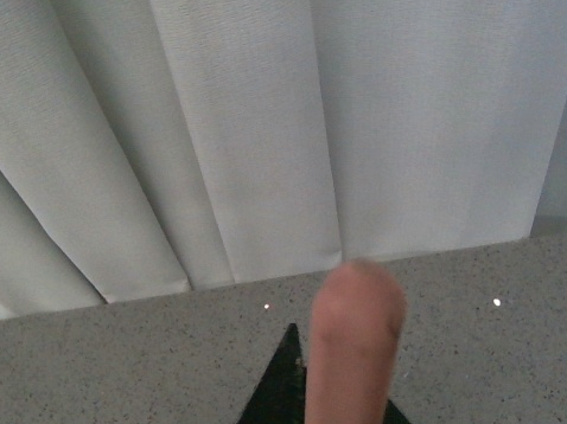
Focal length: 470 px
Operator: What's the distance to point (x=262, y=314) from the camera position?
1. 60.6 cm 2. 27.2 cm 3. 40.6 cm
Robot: 3
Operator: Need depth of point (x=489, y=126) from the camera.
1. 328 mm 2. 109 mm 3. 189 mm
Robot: 1
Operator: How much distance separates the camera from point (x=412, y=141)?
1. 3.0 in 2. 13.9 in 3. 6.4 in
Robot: 2
